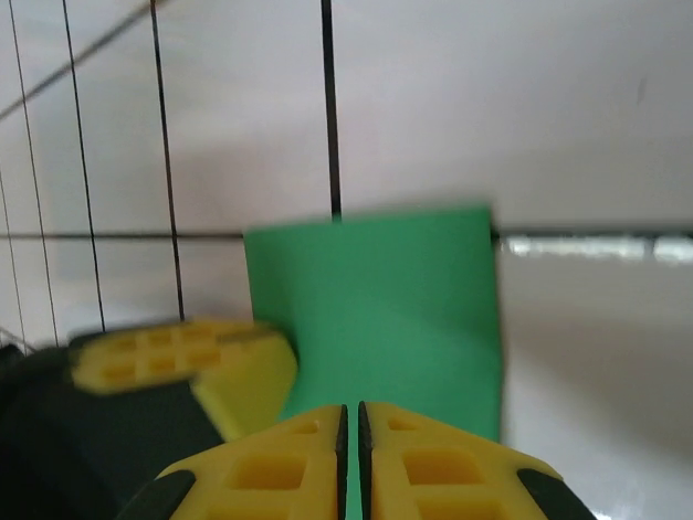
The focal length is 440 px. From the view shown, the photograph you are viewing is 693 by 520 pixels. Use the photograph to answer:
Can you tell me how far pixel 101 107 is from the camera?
0.23 m

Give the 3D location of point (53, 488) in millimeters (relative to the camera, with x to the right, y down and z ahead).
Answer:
(-75, 59, 110)

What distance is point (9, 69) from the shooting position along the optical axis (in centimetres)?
32.9

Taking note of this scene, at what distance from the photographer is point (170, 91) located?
0.19 meters

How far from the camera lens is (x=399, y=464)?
0.213 ft

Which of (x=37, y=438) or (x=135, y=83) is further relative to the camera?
(x=135, y=83)

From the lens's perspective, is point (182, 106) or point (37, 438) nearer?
point (37, 438)

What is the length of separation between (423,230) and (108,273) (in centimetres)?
21.2

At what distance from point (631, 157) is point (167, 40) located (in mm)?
180

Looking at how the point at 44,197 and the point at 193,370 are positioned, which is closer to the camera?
the point at 193,370

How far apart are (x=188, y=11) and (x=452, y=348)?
0.528 ft

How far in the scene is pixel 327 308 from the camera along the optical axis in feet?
0.46

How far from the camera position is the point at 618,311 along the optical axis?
88 mm

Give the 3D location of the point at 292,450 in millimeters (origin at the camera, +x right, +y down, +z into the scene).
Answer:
(-9, 31, 69)

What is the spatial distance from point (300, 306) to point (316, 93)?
0.225ft

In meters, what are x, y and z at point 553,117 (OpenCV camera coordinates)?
(0.043, -0.030, 0.091)

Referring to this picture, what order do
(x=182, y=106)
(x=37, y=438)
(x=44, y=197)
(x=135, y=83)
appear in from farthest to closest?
(x=44, y=197) → (x=135, y=83) → (x=182, y=106) → (x=37, y=438)

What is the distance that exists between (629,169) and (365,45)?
0.07m

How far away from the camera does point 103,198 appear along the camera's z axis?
9.67 inches

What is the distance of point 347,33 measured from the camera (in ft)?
0.40

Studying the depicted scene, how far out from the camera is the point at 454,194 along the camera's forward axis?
108mm

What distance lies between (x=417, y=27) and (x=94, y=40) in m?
0.20

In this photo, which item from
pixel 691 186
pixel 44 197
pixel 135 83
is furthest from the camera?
pixel 44 197
